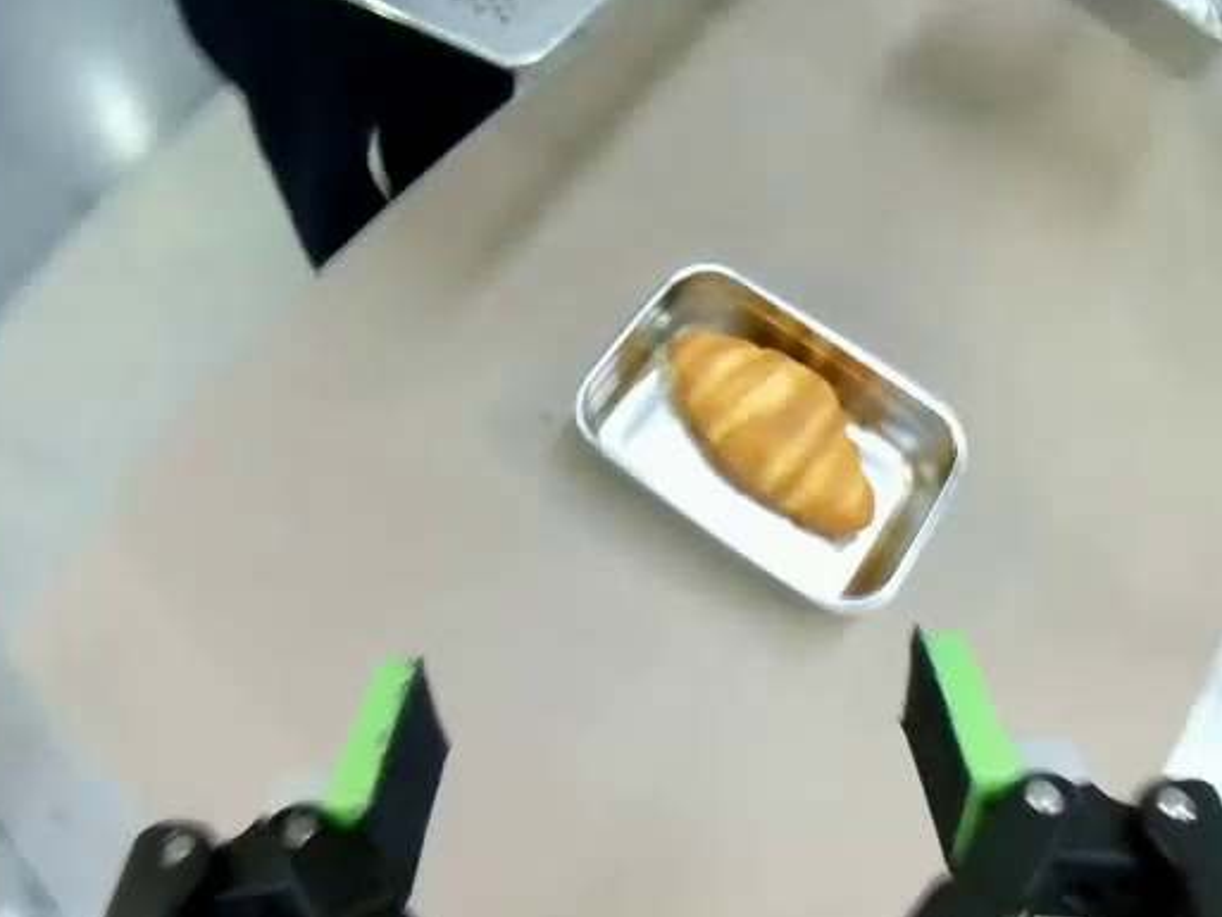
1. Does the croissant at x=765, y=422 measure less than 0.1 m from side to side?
Yep.
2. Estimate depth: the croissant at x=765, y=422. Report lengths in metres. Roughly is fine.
It's roughly 0.45 m from the lens.
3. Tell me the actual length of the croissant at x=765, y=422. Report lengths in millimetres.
Roughly 125 mm at its longest.
